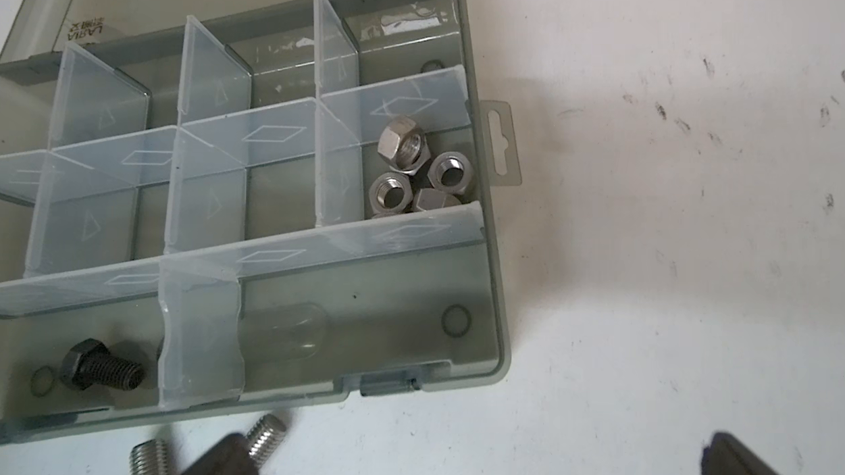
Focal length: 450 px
(1) If you want to line up with the stored black screw @ <91, 365>, is it a left or a right move? Reply in plain English.
Solution: The stored black screw @ <91, 365> lies to the gripper's left.
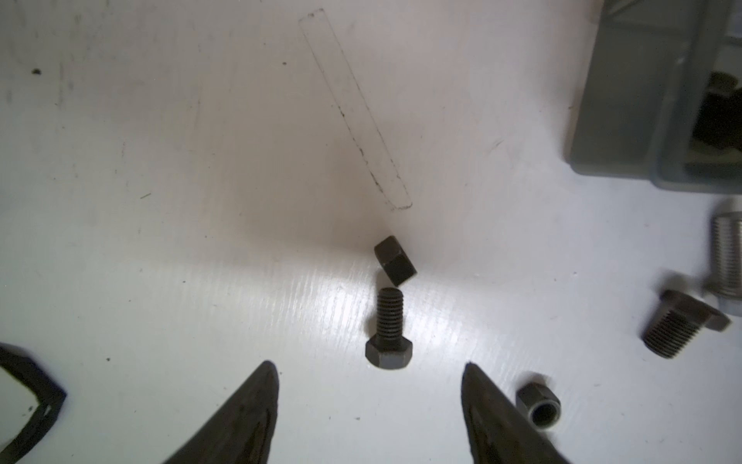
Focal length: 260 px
(2) If you want to line up with the black nut @ <537, 401>, is it a left or a right move? Reply in plain English.
Solution: The black nut @ <537, 401> lies to the gripper's right.
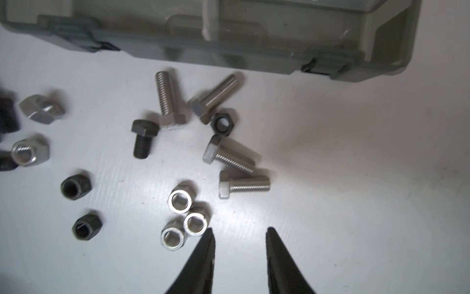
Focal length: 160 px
(3) If you want to line up with the silver screw @ <257, 184>, is it a left or a right move? Reply in plain English.
Solution: The silver screw @ <257, 184> lies to the gripper's right.
